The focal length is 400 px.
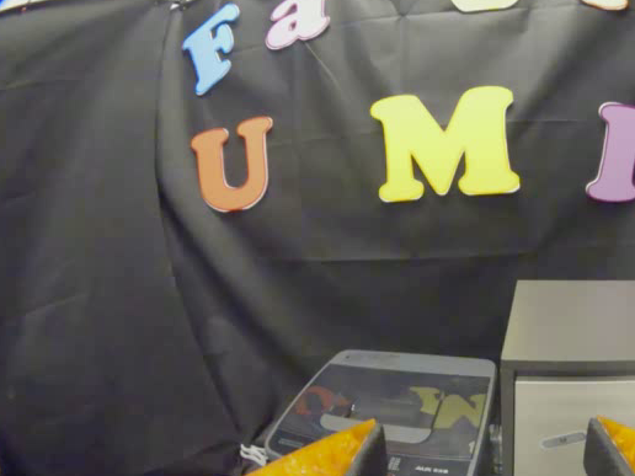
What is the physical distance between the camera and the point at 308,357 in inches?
20.42

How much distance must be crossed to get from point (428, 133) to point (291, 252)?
226 mm

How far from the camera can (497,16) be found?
31.3 centimetres

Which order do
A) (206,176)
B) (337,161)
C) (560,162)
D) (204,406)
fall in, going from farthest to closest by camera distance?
1. (204,406)
2. (206,176)
3. (337,161)
4. (560,162)

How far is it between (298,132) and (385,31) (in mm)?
156

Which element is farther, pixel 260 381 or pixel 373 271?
pixel 260 381

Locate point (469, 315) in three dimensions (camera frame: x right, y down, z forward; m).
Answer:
(0.162, 0.097, 0.399)

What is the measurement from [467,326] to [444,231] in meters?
0.125

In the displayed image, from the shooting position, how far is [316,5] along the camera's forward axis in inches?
15.40

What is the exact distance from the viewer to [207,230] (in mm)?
549

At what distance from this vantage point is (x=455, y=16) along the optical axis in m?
0.331

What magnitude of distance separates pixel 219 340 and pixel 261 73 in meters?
0.430

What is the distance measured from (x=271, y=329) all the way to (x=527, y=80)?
1.518 ft

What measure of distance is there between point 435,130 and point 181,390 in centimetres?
67.2

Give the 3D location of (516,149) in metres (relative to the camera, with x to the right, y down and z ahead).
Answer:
(0.181, -0.102, 0.336)

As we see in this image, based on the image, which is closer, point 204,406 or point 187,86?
point 187,86

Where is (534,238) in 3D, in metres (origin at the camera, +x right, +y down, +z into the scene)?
(0.212, -0.002, 0.349)

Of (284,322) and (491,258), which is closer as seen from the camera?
(491,258)

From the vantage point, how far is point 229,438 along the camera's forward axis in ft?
2.190

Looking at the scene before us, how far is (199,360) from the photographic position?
638mm

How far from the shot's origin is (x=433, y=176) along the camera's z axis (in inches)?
14.96

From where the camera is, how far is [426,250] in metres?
0.404

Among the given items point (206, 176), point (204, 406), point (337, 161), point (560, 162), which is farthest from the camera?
point (204, 406)
